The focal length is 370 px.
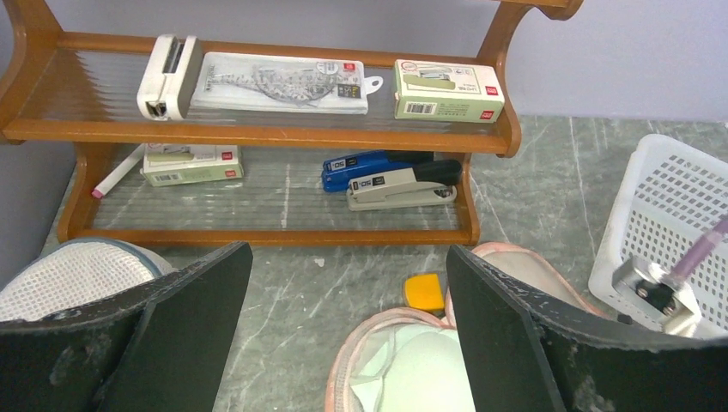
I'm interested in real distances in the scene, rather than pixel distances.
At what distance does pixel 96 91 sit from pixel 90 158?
0.385ft

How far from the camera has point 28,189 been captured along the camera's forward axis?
43.3cm

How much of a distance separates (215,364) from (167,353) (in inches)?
1.28

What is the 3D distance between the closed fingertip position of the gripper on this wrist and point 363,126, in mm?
250

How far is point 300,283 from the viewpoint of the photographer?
1.456ft

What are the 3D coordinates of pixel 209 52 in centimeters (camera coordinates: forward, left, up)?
(40.0, 16.6, 16.9)

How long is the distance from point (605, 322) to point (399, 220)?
16.91 inches

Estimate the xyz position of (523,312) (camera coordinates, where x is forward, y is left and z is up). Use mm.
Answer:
(81, -35, -23)

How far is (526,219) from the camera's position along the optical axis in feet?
1.746

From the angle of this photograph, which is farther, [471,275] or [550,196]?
[550,196]

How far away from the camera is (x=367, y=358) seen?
1.257 ft

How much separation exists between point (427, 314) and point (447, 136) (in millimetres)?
199

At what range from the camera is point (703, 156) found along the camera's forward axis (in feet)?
1.609

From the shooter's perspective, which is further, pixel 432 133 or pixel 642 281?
pixel 432 133

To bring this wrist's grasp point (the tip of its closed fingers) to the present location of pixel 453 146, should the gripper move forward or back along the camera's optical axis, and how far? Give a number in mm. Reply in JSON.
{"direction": "forward", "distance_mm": 228}

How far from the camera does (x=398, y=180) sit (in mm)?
466

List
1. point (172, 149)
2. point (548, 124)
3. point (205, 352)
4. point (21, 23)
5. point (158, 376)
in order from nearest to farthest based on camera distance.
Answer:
point (158, 376)
point (205, 352)
point (21, 23)
point (172, 149)
point (548, 124)

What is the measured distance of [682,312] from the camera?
0.800 feet

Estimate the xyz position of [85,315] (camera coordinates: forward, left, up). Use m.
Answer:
(0.074, 0.056, -0.022)

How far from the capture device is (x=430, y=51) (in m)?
0.544

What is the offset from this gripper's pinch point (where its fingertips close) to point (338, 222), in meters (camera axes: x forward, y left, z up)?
(0.343, 0.026, -0.001)

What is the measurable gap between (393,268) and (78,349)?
0.421 metres

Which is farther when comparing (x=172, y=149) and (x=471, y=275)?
(x=172, y=149)

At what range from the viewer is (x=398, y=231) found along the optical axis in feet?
1.556

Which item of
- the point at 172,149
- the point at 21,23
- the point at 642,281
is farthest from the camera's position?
the point at 172,149

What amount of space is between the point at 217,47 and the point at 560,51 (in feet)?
1.586

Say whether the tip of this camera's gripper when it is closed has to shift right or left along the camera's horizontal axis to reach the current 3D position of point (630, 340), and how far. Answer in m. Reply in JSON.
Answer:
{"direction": "right", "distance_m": 0.047}
